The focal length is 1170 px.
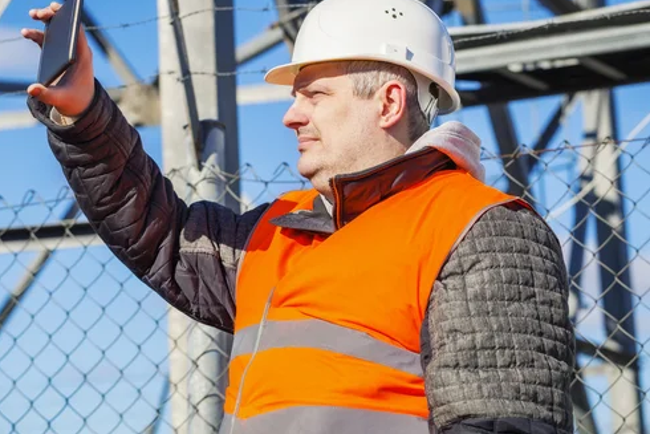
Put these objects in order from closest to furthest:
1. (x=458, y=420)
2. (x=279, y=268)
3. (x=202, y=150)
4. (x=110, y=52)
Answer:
(x=458, y=420)
(x=279, y=268)
(x=202, y=150)
(x=110, y=52)

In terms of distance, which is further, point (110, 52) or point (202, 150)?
point (110, 52)

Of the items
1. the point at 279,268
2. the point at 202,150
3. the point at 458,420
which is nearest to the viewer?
the point at 458,420

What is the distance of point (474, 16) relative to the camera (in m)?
8.25

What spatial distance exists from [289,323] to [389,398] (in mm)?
263

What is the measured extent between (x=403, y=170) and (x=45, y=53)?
0.81 m

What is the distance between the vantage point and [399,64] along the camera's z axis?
100 inches

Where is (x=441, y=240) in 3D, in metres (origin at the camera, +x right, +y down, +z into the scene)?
(0.21, 0.04, 2.16)

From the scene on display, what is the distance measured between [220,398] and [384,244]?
70.0 inches

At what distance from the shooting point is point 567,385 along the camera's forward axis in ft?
6.85

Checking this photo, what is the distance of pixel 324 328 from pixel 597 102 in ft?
23.7

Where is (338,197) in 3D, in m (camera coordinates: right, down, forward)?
(0.03, -0.04, 2.37)

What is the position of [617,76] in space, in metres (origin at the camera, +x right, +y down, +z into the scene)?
(1.89, -0.91, 7.60)

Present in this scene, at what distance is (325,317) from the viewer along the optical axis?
2232mm

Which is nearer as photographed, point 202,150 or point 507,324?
point 507,324

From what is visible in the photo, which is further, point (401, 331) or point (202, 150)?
point (202, 150)

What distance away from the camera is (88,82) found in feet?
8.34

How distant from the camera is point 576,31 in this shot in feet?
22.3

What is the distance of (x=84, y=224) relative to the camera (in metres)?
4.80

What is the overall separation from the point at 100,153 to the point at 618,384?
5.53 metres

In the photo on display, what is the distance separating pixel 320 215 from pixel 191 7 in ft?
7.51

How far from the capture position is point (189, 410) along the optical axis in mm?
3867

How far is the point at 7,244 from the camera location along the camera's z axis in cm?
491
